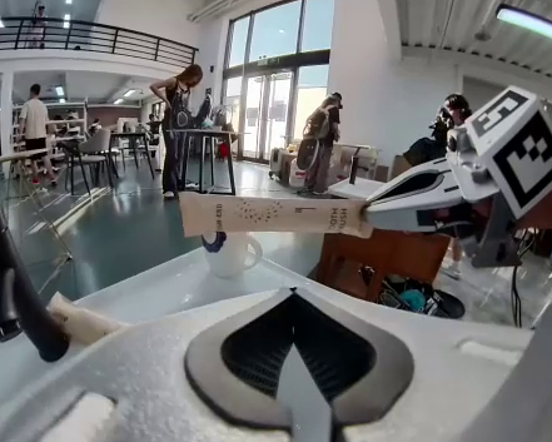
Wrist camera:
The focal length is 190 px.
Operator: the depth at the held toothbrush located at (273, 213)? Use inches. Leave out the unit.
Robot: 7.3
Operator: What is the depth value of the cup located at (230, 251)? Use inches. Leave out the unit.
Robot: 11.4
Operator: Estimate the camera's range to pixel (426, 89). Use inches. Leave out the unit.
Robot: 80.8
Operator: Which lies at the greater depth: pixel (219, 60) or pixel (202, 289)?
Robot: pixel (219, 60)
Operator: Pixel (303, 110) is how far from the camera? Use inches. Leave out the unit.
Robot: 147.4
